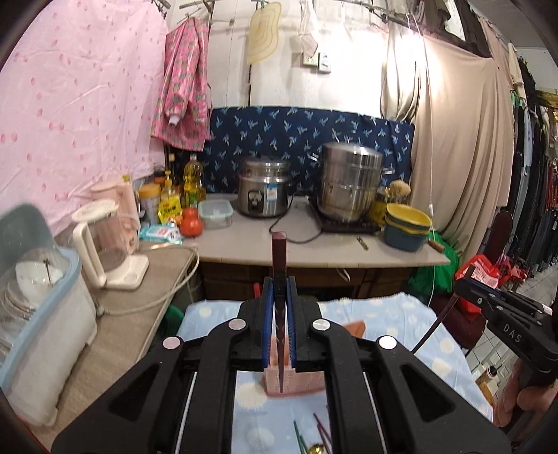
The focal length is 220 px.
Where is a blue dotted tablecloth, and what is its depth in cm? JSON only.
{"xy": [412, 321], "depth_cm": 46.8}
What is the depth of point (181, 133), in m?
0.975
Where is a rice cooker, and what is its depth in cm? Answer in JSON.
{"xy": [263, 190], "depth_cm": 91.2}
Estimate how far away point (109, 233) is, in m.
0.449
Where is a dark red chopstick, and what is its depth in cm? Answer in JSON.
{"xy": [279, 258], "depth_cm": 10.6}
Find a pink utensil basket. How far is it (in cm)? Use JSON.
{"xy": [296, 381], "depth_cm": 29.3}
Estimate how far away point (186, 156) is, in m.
1.089
